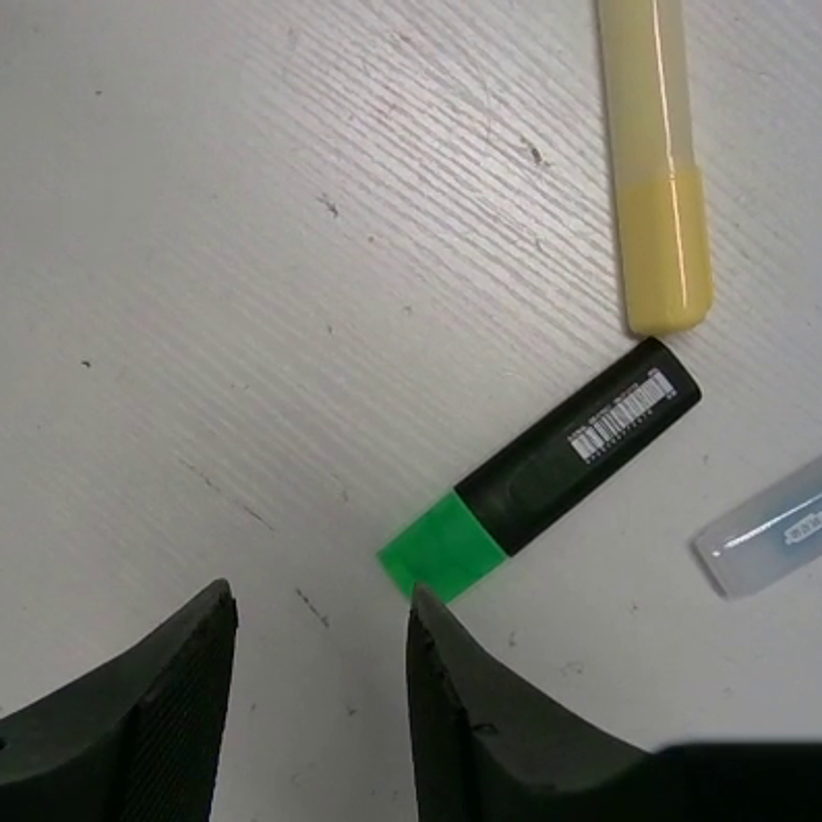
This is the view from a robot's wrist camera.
How much space is there between your fingertips and the green-capped highlighter? Tell me briefly.
approx 111 mm
How far ahead of your fingertips is the pale yellow stick, counting only the way the gripper faces? Tell me briefly.
Approximately 131 mm.
Determine the left-right offset of the pale yellow stick from the fingertips. Tell me briefly.
88 mm to the right or so.
